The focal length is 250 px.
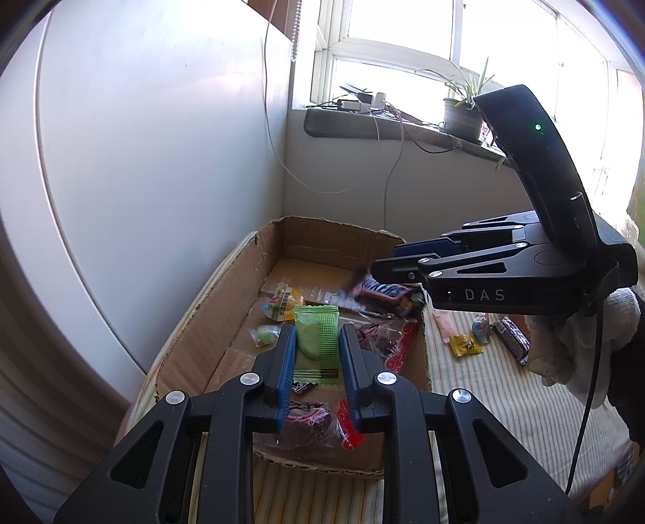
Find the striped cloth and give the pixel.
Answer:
[486,400]

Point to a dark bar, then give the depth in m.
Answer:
(514, 337), 0.224 m

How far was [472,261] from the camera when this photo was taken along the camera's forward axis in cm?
11.2

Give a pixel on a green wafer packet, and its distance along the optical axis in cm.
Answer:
[316, 343], 12.0 cm

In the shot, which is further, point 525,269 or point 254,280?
point 254,280

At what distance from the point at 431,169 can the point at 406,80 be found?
89.2 cm

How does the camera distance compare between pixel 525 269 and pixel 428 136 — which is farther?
pixel 428 136

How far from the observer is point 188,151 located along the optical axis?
22.7 cm

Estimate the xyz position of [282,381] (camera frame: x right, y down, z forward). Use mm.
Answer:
(-12, 40, 80)

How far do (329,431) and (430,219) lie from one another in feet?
2.225

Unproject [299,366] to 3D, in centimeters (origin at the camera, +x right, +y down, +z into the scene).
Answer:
(-0.9, 4.9, 11.6)

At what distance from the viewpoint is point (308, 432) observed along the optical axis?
0.130 metres

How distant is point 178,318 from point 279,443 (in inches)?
7.95

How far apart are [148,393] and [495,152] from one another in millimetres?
881

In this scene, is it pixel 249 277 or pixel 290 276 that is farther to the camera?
pixel 290 276

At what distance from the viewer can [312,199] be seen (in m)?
0.700

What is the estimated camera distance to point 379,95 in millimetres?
551

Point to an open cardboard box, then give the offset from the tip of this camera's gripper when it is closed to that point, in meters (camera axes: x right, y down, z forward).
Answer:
(333, 227), offset (0.020, -0.084, 0.175)

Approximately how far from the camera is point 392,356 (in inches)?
6.48

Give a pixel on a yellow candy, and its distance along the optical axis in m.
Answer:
(466,345), 0.229 m

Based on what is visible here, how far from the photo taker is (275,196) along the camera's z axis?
63.0 cm

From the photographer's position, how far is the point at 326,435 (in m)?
0.128
